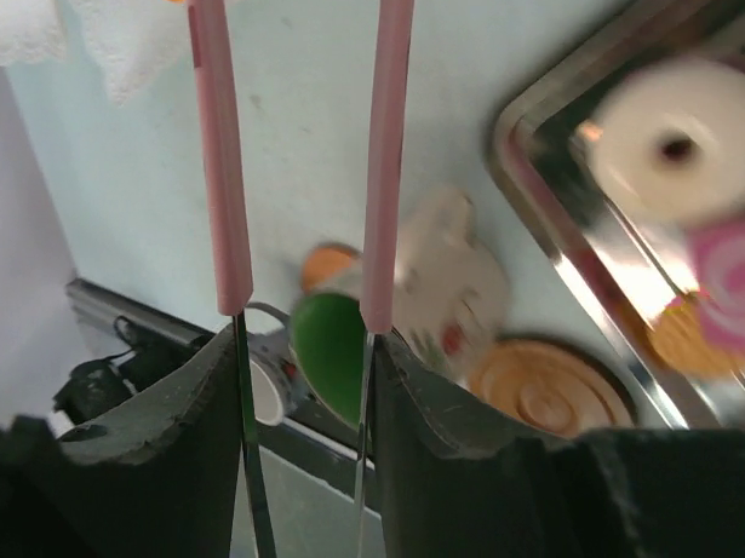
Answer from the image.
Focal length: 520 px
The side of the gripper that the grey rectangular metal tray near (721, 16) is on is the right.
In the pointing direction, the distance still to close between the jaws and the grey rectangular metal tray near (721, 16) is 14 centimetres.
